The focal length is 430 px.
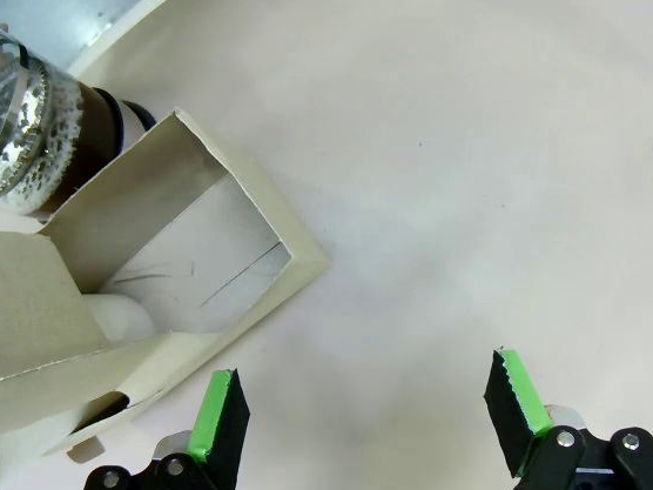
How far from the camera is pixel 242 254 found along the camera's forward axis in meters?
0.252

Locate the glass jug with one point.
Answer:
(14, 118)

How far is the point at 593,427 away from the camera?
0.202 metres

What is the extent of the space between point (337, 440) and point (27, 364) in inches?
6.93

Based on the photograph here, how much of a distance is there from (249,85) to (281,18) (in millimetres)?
55

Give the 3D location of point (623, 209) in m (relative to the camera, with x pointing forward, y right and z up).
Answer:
(0.213, 0.178, 0.023)

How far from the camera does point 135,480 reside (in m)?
0.086

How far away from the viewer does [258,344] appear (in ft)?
0.802

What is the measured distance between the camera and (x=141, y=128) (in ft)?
0.858

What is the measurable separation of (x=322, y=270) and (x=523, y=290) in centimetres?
11.5

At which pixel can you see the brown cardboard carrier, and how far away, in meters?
(143, 276), 0.263 meters

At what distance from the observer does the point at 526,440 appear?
9.2cm

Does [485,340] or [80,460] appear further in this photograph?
[80,460]

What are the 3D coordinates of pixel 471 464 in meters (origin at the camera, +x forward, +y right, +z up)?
(0.215, 0.084, -0.127)

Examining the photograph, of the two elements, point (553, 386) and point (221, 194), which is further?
point (221, 194)

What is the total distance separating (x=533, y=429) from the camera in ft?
0.297

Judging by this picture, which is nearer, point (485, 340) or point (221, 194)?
point (485, 340)

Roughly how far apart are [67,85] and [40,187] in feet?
0.182

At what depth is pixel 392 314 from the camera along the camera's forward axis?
233 mm
